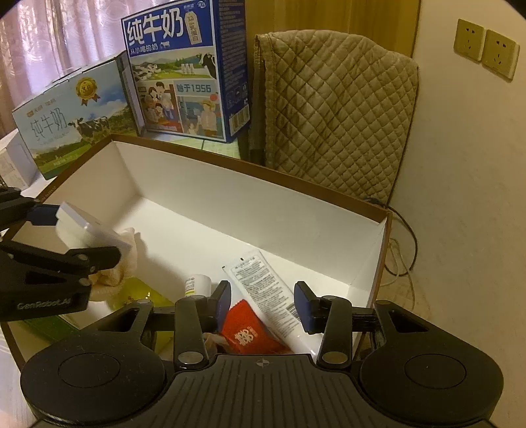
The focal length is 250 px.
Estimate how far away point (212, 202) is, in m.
0.266
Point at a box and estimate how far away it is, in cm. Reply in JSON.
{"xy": [250, 204], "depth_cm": 23.6}
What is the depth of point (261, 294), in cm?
24.1
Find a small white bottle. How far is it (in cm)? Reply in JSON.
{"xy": [197, 285], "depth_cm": 23.3}
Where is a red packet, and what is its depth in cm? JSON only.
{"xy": [245, 333], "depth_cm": 20.2}
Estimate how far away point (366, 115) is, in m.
0.518
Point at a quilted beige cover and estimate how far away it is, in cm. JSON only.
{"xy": [335, 109], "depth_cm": 49.8}
